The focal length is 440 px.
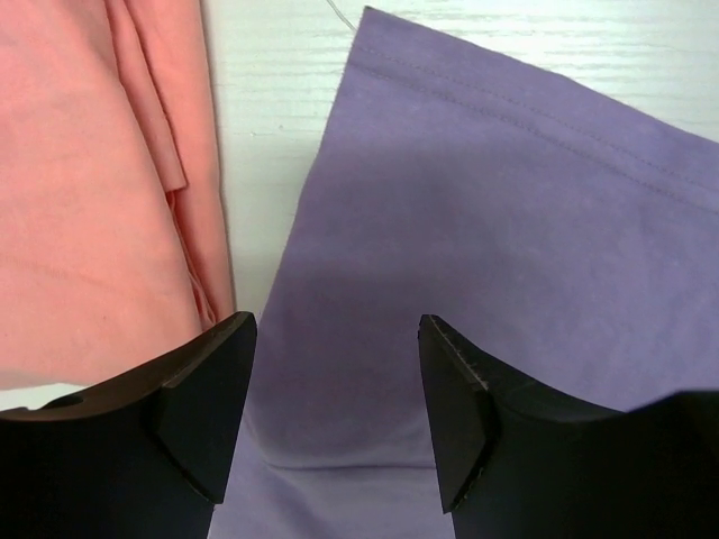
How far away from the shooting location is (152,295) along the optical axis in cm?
16.5

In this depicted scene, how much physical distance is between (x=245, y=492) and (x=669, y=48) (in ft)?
0.80

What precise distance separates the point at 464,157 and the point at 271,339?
10.4 cm

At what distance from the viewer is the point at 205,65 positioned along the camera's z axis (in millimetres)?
157

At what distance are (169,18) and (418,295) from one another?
0.13 m

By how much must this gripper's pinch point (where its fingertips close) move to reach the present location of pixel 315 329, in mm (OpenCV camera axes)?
(-9, 6, 31)

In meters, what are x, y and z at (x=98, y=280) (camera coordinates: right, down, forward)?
(-0.094, 0.002, 0.164)

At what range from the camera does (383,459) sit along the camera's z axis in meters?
0.19

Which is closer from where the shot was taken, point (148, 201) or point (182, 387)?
point (182, 387)

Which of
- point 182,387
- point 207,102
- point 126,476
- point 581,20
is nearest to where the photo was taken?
point 126,476

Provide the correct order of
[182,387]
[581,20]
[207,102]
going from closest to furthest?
[182,387] < [581,20] < [207,102]

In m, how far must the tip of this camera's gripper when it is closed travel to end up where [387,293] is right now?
0.03

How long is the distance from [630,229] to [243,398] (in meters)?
0.14

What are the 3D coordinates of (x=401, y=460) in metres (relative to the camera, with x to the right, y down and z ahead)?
(0.022, 0.082, 0.192)

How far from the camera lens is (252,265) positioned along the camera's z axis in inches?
7.19

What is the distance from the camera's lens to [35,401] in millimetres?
217

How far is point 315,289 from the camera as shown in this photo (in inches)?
6.92

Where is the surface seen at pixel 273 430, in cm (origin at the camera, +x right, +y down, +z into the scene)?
(-3.4, 6.9, 19.4)

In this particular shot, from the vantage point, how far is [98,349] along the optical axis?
17.1cm

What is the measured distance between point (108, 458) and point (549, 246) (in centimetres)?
14.8

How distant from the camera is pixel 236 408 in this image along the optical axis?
128 millimetres

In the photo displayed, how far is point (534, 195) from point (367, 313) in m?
0.07

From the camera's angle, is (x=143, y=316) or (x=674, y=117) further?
(x=143, y=316)

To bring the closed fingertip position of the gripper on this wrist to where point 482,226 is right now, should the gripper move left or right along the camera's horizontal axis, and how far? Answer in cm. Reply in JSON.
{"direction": "right", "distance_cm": 5.3}

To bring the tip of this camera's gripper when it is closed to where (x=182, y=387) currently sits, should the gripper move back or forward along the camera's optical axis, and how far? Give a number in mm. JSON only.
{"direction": "back", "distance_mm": 61}

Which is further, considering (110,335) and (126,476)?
(110,335)

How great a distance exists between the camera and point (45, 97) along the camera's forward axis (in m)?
0.14
